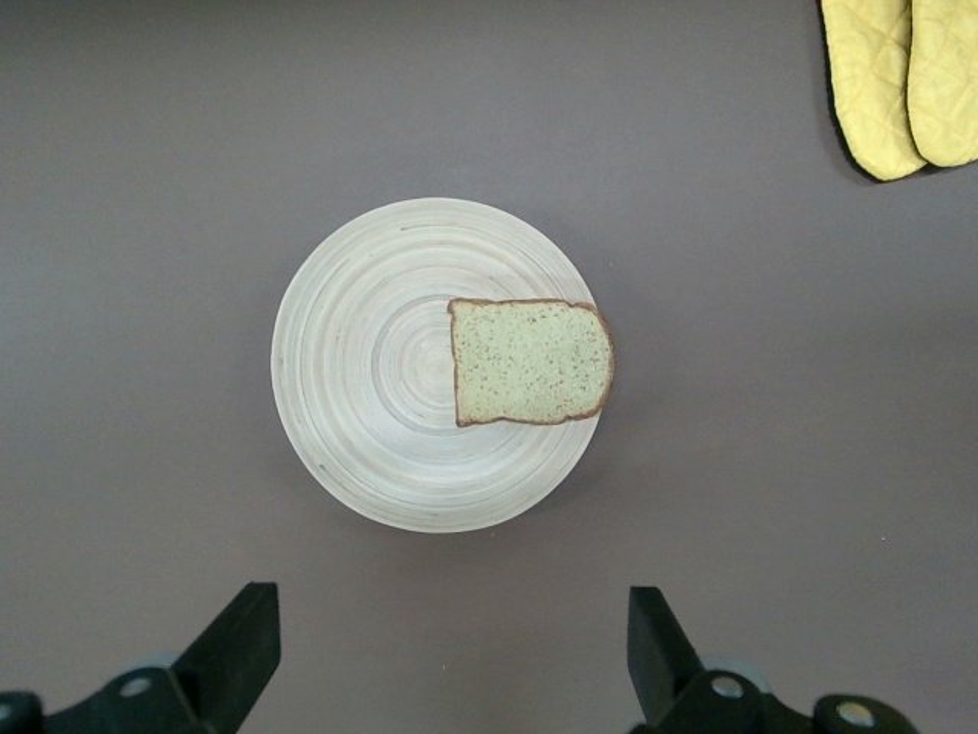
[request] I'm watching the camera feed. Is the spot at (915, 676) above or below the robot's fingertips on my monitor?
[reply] Below.
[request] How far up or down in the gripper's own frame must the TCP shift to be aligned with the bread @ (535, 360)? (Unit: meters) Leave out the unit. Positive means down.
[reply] -0.043
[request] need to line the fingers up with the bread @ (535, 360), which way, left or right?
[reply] right
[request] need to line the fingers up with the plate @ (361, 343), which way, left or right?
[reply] left
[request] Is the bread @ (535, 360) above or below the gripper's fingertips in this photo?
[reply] Above.
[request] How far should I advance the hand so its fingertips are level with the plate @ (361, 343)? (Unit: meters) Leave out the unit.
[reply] 0.385
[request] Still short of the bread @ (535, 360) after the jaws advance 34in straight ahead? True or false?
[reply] False.
